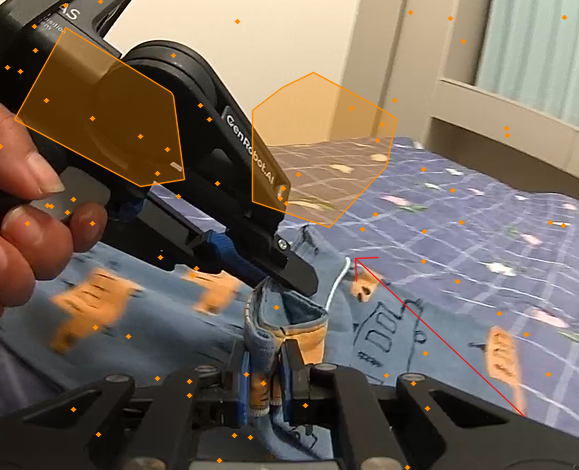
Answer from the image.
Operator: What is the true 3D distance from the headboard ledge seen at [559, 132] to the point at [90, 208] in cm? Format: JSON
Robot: {"estimate_cm": 185.0}
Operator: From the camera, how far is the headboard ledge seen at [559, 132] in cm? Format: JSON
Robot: {"estimate_cm": 143.1}
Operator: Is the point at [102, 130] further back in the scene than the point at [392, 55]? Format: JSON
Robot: {"estimate": false}
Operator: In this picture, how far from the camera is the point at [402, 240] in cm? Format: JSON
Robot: {"estimate_cm": 51.9}
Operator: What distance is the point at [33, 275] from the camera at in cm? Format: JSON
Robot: {"estimate_cm": 11.6}
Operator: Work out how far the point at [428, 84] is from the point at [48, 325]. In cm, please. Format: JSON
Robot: {"estimate_cm": 193.8}
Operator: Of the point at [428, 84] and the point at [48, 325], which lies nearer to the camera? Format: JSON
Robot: {"estimate": "point at [48, 325]"}
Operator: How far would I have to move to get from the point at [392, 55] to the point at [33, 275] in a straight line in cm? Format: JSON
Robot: {"estimate_cm": 206.8}
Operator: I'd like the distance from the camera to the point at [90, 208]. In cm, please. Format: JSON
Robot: {"estimate_cm": 13.8}
